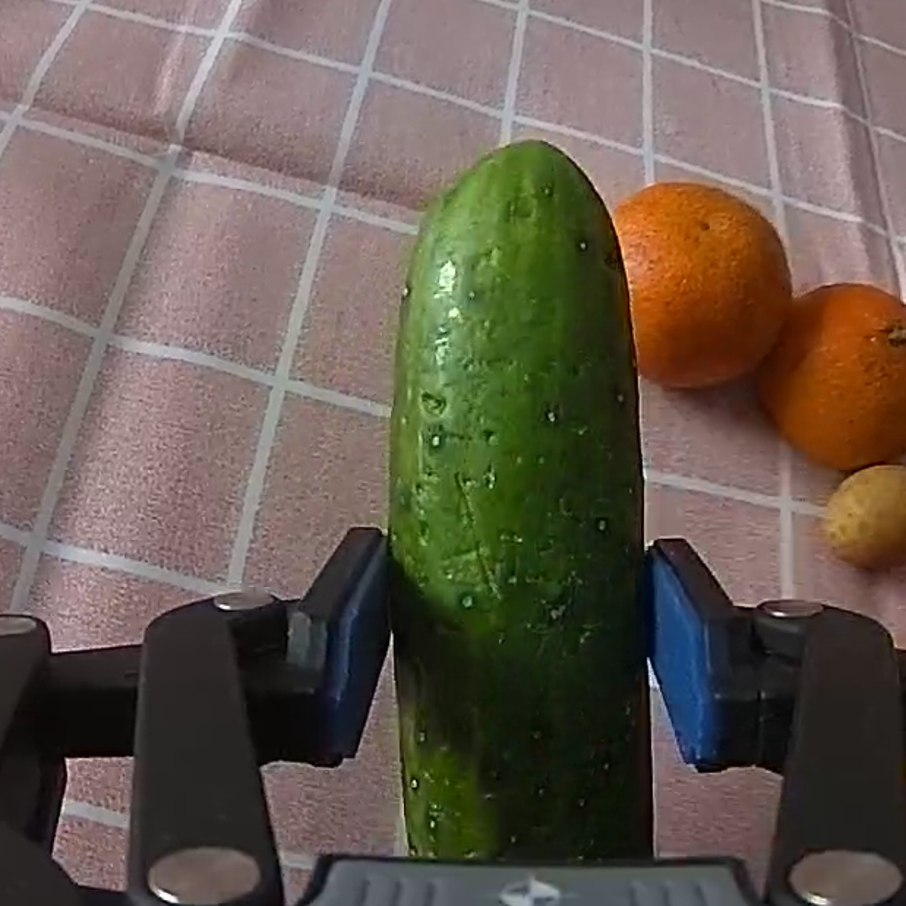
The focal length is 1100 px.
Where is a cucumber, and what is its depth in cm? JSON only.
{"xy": [518, 493], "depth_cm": 12.2}
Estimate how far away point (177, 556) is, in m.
0.191
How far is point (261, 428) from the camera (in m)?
0.211
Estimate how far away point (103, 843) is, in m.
0.156
